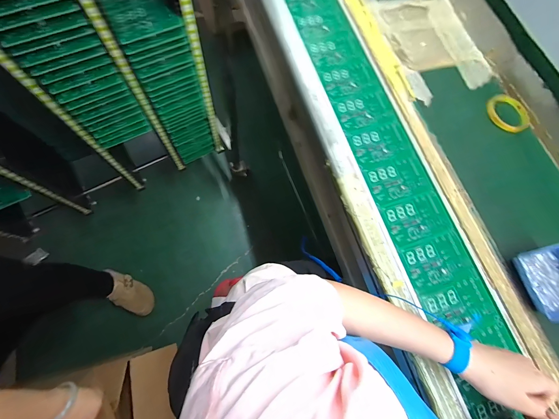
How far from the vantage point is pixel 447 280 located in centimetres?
43.3

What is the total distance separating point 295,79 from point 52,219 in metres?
1.010

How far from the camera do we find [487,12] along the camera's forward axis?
552mm

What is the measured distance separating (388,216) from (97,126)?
0.663 meters

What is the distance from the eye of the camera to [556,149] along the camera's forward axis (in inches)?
19.90

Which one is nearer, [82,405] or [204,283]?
[82,405]

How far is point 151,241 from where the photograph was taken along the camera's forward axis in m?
1.075

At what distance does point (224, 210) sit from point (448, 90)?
894 mm

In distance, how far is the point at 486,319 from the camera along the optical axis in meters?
0.417

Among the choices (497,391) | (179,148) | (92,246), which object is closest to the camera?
(497,391)

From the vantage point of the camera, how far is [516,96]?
552 mm

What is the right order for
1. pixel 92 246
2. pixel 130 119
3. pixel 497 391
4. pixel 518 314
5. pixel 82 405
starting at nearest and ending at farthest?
pixel 497 391
pixel 518 314
pixel 82 405
pixel 130 119
pixel 92 246

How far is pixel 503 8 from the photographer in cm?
133.8

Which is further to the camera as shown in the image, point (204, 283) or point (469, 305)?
point (204, 283)

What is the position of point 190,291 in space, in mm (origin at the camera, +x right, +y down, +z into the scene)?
(-364, 337, 1085)

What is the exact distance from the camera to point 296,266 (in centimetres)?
56.0

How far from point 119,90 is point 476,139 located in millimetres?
772

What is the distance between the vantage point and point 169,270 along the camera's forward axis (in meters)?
1.079

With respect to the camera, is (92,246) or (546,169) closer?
(546,169)

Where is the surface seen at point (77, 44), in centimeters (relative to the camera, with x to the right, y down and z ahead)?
(-35.0, -28.6, 46.0)

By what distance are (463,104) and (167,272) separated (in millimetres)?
1099

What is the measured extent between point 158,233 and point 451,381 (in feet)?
3.384

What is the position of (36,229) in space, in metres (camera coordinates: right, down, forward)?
(-0.833, 0.068, 0.910)
